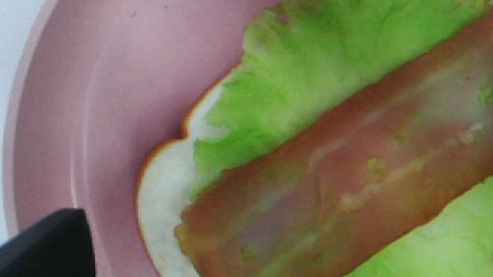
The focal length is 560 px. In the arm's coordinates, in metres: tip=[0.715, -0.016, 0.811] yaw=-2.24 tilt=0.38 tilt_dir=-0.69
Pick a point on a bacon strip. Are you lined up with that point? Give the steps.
Bacon strip: at (294, 218)
Going straight down, the gripper lands at: (307, 217)
Error right in the image ≈ -0.003 m
Error up in the image ≈ -0.001 m
Image right, in the arm's axes = (cos(yaw), sin(yaw)) = (cos(-2.24), sin(-2.24)) = (-0.620, -0.784)
Image up, in the arm's axes = (-sin(yaw), cos(yaw)) = (0.784, -0.620)
Move = error right × image right + error up × image up = -0.003 × (-0.620, -0.784) + (-0.001) × (0.784, -0.620) = (0.001, 0.003) m
Target = tip + move = (0.715, -0.016) + (0.001, 0.003) = (0.716, -0.013) m
Length of the move = √(0.001² + 0.003²) = 0.003 m
Lined up (within 0.02 m)? 0.003 < 0.02, so yes
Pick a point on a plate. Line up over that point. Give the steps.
Plate: at (138, 29)
Going straight down, the gripper lands at: (307, 217)
Error right in the image ≈ -0.057 m
Error up in the image ≈ 0.054 m
Image right, in the arm's axes = (cos(yaw), sin(yaw)) = (cos(-2.24), sin(-2.24)) = (-0.620, -0.784)
Image up, in the arm's axes = (-sin(yaw), cos(yaw)) = (0.784, -0.620)
Move = error right × image right + error up × image up = -0.057 × (-0.620, -0.784) + 0.054 × (0.784, -0.620) = (0.078, 0.011) m
Target = tip + move = (0.715, -0.016) + (0.078, 0.011) = (0.793, -0.005) m
Length of the move = √(0.078² + 0.011²) = 0.079 m
Lined up to begin with (within 0.02 m)? 0.079 ≥ 0.02, so no
